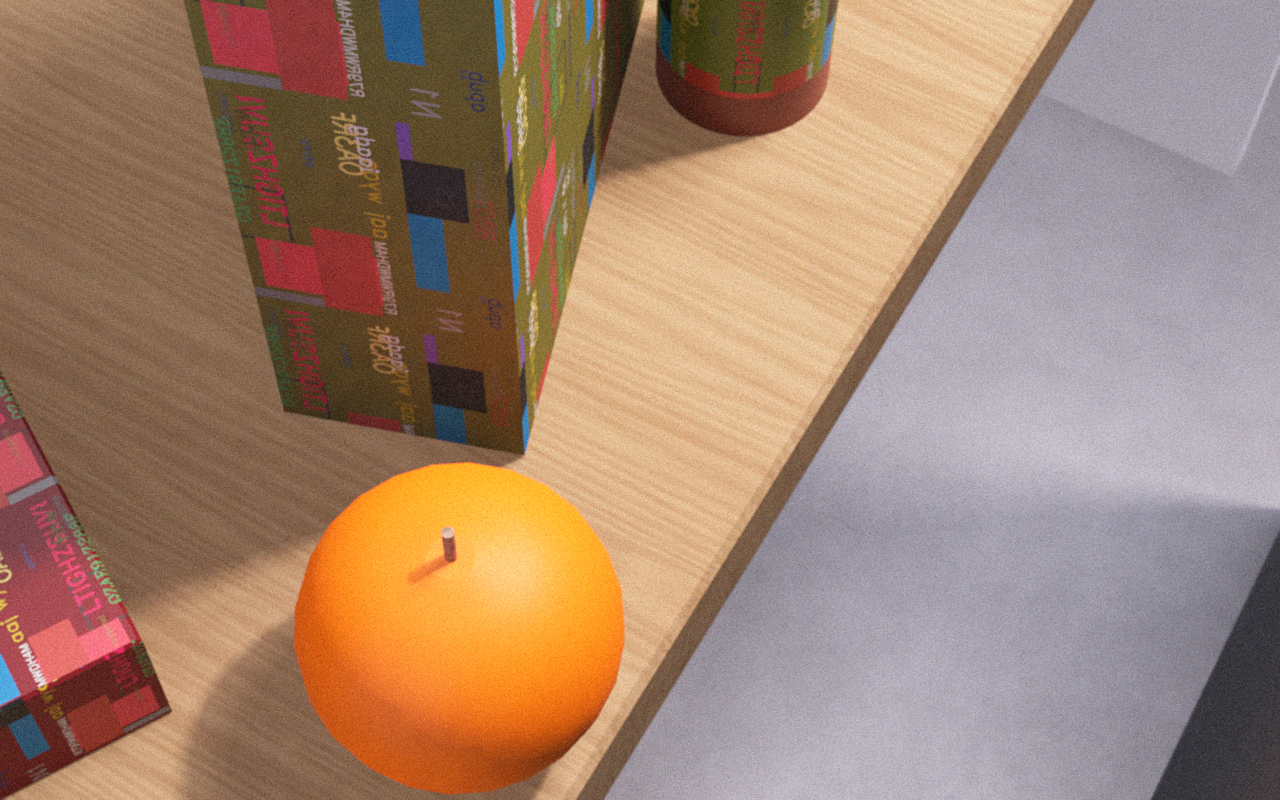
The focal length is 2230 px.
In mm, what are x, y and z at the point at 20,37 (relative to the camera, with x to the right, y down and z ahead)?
(-159, -93, 573)

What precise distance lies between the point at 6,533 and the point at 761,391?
17.2 cm

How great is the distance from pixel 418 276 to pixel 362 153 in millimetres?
40

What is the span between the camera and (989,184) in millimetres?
1305

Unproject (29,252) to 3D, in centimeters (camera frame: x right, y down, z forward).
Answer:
(-14.7, -3.6, 53.8)

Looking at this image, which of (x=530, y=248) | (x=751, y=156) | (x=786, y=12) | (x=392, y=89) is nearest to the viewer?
(x=392, y=89)

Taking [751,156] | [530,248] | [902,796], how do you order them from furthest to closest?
[902,796], [751,156], [530,248]

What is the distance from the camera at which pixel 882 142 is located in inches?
21.96

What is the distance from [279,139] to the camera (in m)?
0.42

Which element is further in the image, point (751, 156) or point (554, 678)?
point (751, 156)

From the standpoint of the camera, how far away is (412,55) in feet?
1.29

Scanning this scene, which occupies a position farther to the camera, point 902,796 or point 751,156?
point 902,796

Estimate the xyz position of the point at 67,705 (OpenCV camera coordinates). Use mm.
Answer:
(-115, 61, 449)

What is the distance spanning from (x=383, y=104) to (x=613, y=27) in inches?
5.24

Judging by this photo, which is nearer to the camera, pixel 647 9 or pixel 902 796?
pixel 647 9

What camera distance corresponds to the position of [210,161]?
553mm

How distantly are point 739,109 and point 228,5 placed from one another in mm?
184

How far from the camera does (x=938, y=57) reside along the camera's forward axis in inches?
22.53

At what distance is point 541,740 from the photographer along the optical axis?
0.43 m

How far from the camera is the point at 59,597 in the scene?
0.45m

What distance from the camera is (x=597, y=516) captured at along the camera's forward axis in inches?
19.76

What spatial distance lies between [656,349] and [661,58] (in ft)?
0.26

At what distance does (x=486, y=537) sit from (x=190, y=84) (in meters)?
0.19
